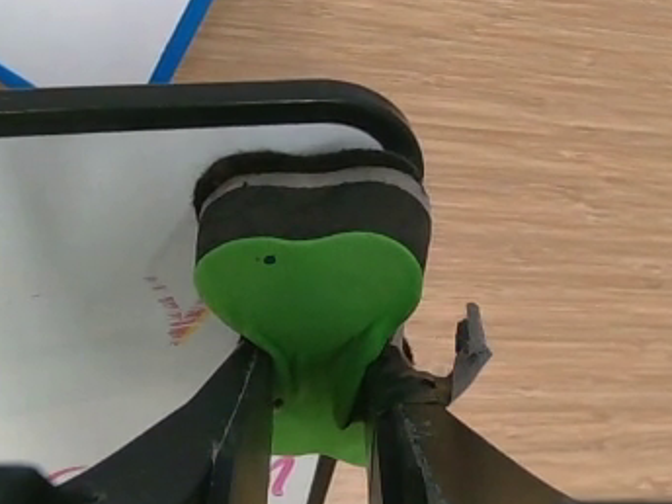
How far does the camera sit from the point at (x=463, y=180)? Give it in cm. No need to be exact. About 33cm.
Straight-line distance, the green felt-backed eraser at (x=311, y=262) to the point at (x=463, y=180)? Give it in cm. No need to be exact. My estimate is 22cm.
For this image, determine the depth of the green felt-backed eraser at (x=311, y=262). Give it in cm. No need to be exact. Roughly 12cm from the viewpoint.
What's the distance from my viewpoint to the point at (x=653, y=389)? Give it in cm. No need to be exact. I'd estimate 34cm.
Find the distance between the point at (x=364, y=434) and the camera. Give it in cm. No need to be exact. 14cm from the camera.
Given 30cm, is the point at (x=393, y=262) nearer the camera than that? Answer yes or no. yes
